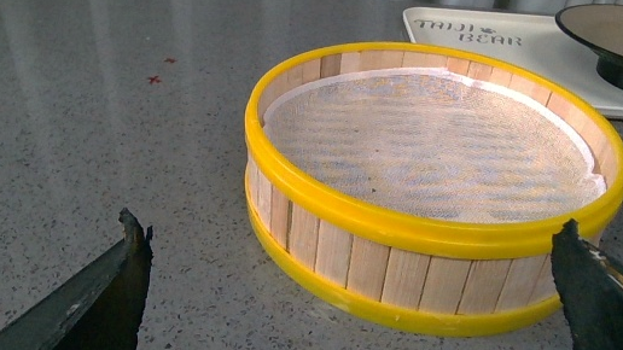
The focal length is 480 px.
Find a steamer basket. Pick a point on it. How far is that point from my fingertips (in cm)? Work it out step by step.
Where the fingertips would meet: at (346, 248), depth ≈ 10.2 cm
Steamer basket: at (405, 272), depth ≈ 21.6 cm
Forward = object depth - fingertip depth = 21.6 - 10.2 = 11.4 cm
Right of the fingertips ≈ 3.6 cm
Down from the fingertips ≈ 3.5 cm
Distance = sqrt(forward^2 + right^2 + down^2) = sqrt(11.4^2 + 3.6^2 + 3.5^2) = 12.5 cm
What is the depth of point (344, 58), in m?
0.37
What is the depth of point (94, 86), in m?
0.44
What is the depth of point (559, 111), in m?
0.33
